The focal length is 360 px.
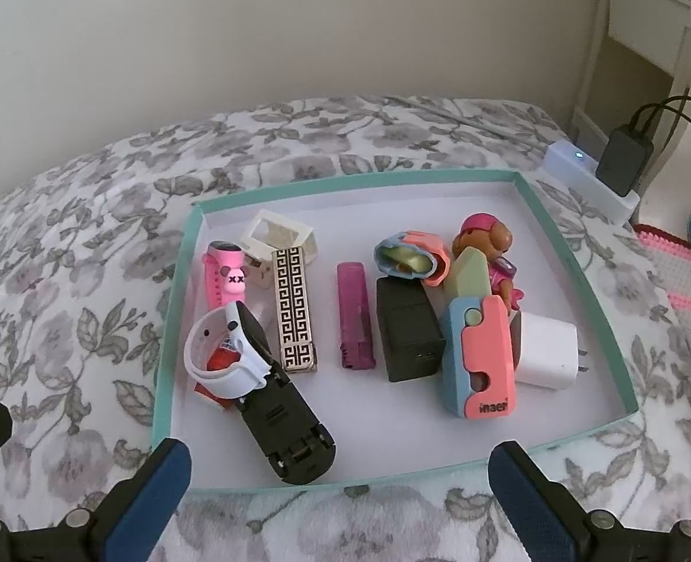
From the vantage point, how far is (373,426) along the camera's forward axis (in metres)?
0.19

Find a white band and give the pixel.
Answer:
[228,360]

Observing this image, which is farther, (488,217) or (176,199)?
(176,199)

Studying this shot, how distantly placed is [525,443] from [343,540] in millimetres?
120

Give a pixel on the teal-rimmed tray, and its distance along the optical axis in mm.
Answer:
[588, 299], 216 mm

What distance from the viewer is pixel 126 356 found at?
0.24 meters

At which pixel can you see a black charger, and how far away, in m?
[410,337], 0.183 m

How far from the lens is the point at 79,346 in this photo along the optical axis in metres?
0.24

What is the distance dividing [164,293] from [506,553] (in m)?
0.31

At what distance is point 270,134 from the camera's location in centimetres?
41.4

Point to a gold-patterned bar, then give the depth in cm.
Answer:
(294, 319), 21.4 cm

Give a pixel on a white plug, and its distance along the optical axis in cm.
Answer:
(550, 357), 18.5 cm

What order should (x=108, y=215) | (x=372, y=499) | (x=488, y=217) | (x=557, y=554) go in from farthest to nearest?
(x=108, y=215)
(x=488, y=217)
(x=372, y=499)
(x=557, y=554)

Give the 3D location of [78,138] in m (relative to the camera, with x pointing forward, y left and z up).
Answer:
(0.487, 0.474, 0.283)

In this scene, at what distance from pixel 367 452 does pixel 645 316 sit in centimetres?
26.0

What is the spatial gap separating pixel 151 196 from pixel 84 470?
28.8 cm

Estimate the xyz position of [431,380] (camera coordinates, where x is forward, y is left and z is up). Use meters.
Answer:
(0.209, -0.053, -0.059)

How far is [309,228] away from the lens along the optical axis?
0.25 metres

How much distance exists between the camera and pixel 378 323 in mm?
237

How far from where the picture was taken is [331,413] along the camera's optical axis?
200 millimetres

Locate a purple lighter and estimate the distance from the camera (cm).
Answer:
(355, 317), 22.8 cm

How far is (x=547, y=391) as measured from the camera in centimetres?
19.8

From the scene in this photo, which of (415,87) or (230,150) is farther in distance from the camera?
(415,87)
